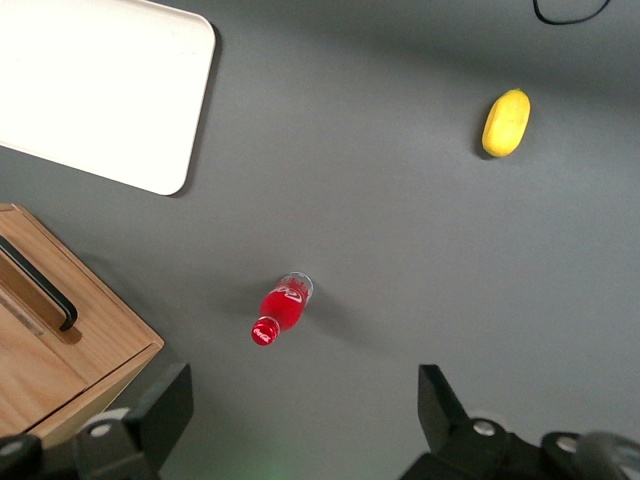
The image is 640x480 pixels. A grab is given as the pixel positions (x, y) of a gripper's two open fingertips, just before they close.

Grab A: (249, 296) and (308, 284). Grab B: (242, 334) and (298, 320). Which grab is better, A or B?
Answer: B

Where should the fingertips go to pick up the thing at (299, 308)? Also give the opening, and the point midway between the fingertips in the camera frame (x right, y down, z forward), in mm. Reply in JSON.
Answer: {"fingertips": [[239, 326], [299, 323]], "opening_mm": 74, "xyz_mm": [-66, 101, 460]}

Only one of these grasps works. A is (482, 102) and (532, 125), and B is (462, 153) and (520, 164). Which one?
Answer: A

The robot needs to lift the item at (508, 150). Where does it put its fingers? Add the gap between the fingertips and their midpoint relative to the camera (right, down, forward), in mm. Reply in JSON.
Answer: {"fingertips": [[496, 92], [505, 158]], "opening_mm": 90, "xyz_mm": [245, -159, 532]}

